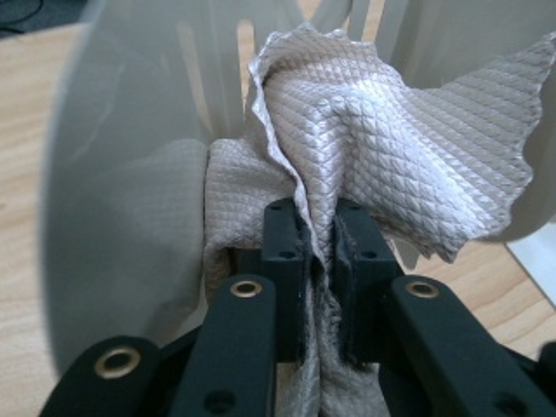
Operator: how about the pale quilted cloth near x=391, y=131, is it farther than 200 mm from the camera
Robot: Nope
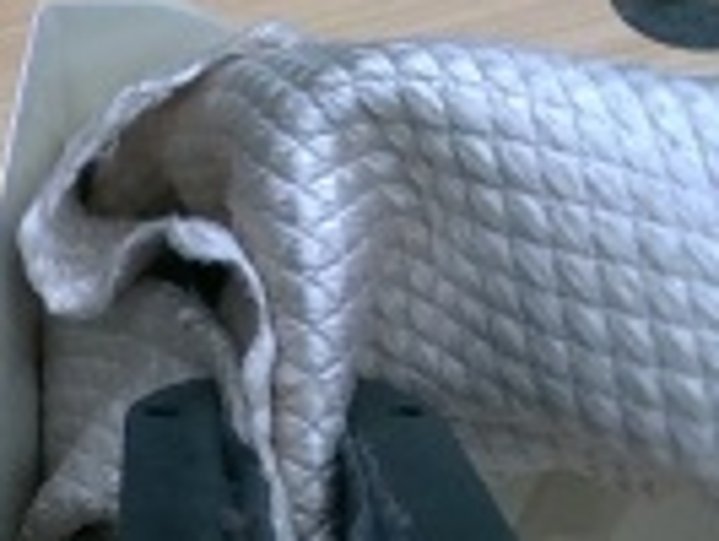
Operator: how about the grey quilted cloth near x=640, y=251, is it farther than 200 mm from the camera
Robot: Nope
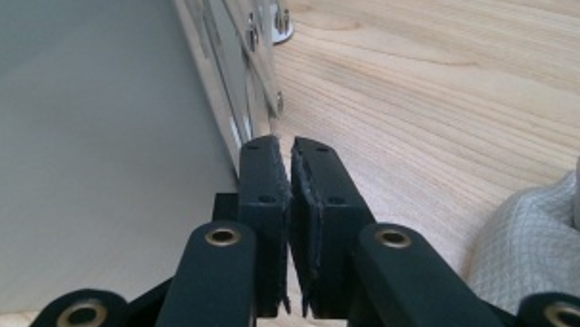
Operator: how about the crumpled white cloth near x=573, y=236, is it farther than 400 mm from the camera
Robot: Nope
